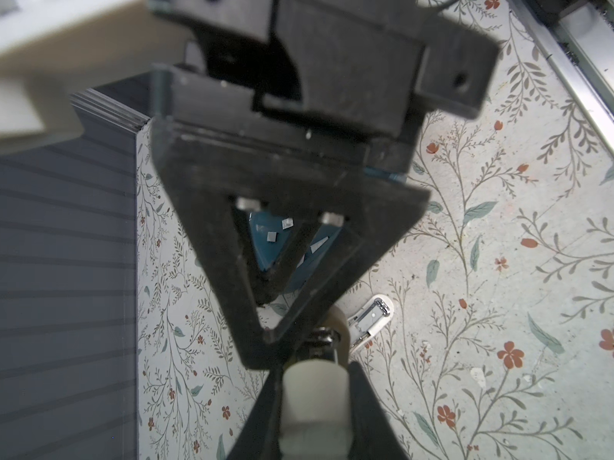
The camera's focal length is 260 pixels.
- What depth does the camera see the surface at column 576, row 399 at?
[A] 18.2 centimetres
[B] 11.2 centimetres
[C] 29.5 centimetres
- A
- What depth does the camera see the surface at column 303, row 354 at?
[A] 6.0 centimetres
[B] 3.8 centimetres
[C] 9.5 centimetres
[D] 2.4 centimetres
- C
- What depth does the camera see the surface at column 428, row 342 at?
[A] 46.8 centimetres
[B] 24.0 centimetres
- B
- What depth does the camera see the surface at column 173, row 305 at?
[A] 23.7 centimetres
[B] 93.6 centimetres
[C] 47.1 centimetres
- C
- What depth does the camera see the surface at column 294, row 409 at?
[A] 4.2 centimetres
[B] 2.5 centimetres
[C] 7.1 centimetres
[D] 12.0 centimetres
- C
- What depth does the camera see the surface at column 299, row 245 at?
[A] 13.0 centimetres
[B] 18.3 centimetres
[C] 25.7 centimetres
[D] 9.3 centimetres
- A
